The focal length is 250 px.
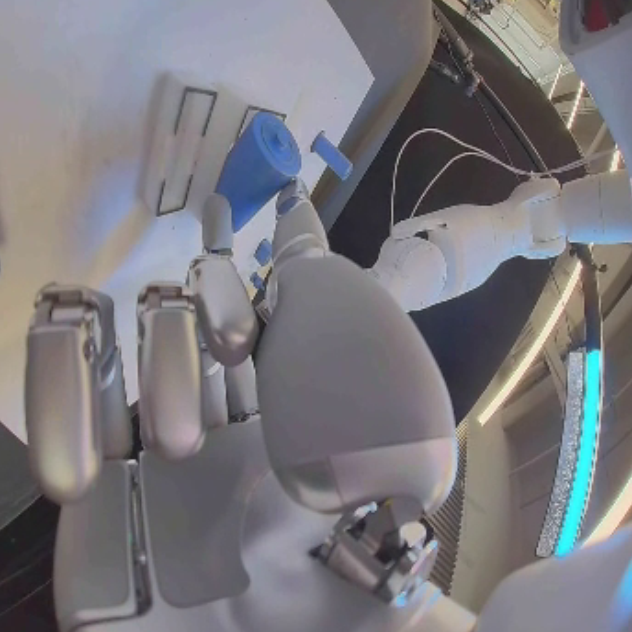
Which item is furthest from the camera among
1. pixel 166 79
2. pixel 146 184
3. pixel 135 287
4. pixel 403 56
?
pixel 403 56

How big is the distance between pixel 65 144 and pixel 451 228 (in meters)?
0.390

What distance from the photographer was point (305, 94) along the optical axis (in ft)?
0.516

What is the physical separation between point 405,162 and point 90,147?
77.8 cm

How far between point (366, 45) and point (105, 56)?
0.234 m

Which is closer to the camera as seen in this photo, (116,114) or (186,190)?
(116,114)

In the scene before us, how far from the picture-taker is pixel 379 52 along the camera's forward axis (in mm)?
213

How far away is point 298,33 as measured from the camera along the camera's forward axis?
0.107 m

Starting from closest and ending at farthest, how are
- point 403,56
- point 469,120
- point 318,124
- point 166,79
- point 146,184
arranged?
point 166,79
point 146,184
point 318,124
point 403,56
point 469,120

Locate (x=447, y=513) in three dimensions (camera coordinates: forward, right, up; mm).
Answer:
(1414, 915, -1067)

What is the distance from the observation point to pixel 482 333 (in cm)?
97.0

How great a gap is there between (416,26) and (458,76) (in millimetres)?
406

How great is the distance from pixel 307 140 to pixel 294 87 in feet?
0.225

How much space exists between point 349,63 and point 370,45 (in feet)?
0.133

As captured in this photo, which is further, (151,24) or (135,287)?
(135,287)

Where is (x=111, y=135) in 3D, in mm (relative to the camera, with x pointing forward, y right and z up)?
(61, -76, 54)

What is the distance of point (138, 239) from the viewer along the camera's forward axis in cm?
11.1

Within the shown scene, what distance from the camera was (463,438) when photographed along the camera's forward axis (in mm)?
1975

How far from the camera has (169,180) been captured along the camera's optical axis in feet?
0.307

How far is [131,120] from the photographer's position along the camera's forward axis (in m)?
0.065

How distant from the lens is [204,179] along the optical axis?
0.111m

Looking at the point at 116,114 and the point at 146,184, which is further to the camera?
the point at 146,184

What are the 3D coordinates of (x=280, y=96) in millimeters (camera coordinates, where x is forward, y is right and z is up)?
(135, -19, 115)
